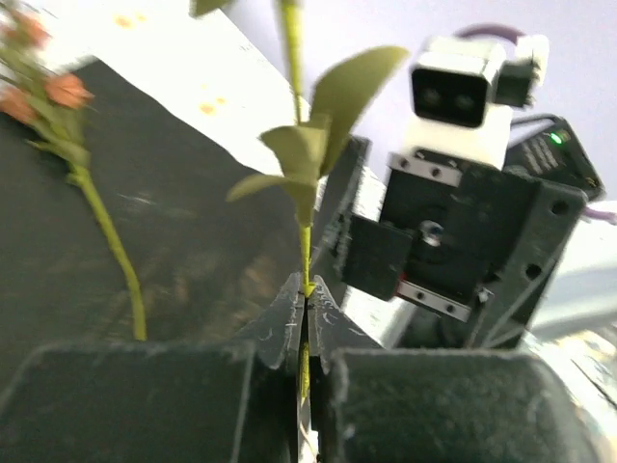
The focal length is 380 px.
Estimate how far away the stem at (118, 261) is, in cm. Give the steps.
Actual size: about 21.2 cm
Edge pixels: (81, 166), (146, 334)
Apparent size = sqrt((146 - 81)^2 + (334 - 166)^2) = 180 px
Depth = focal length * actual size / apparent size = 380 * 21.2 / 180 = 44.8 cm
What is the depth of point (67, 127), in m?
0.435
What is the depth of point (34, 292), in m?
0.363
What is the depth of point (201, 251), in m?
0.486
